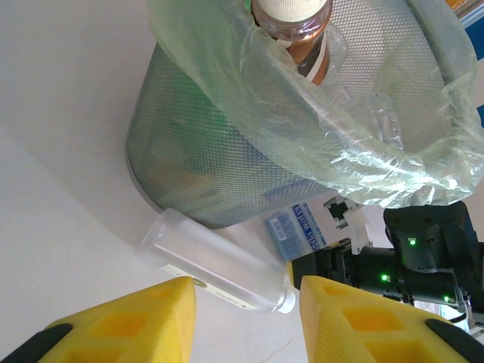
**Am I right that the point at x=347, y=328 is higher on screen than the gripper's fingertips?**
No.

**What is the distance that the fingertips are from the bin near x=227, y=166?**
About 14.5 centimeters straight-line.

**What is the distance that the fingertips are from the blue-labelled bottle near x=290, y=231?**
About 32.9 centimeters straight-line.

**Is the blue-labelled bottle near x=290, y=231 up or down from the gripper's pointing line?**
It's down in the gripper's frame.

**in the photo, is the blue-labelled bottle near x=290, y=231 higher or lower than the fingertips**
The blue-labelled bottle near x=290, y=231 is higher in the photo.

